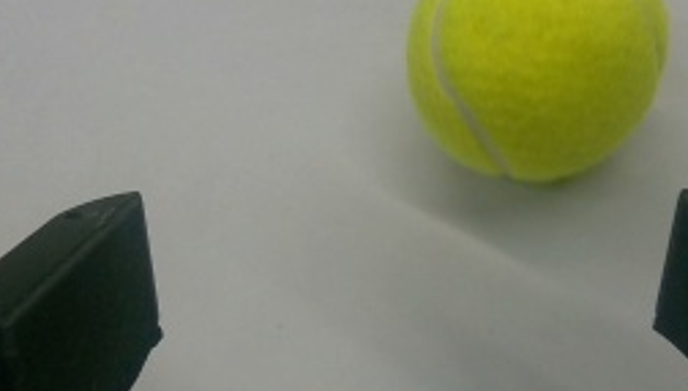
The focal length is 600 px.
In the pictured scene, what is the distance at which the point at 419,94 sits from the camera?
154 mm

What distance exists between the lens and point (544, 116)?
0.444 ft

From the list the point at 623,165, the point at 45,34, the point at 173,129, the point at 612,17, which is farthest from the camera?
the point at 45,34

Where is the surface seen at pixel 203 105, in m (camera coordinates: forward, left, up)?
(0.224, 0.052, 0.033)

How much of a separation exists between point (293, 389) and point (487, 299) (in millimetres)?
59

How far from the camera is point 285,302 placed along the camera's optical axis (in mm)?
175

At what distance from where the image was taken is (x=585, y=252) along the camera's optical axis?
162 millimetres

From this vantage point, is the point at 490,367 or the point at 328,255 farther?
the point at 328,255

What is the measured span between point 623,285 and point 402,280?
6.0cm

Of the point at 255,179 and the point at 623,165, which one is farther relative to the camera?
the point at 255,179

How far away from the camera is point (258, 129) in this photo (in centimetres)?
21.2

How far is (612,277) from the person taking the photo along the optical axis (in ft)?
0.515

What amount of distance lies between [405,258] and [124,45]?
157 mm

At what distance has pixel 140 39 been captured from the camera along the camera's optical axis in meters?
0.252

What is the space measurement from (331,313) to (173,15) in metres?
0.154

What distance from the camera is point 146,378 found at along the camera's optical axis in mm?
172

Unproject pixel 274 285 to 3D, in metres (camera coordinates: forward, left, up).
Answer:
(0.179, 0.021, -0.027)

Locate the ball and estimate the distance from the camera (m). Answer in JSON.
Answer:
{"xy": [539, 50], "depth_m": 0.130}
